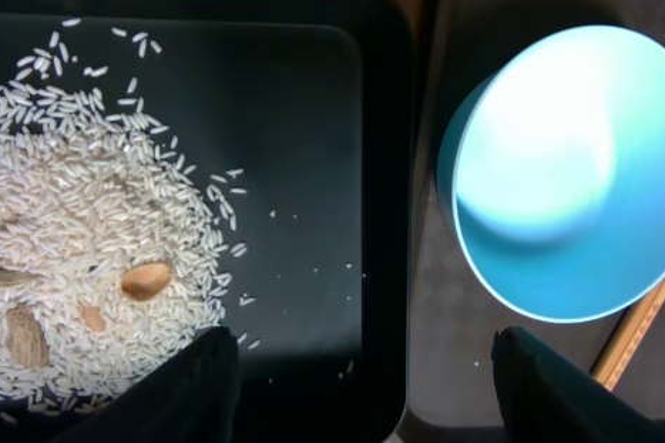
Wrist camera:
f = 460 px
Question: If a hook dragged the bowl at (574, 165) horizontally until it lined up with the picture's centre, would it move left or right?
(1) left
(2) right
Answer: 1

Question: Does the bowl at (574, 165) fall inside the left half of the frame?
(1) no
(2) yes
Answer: 1

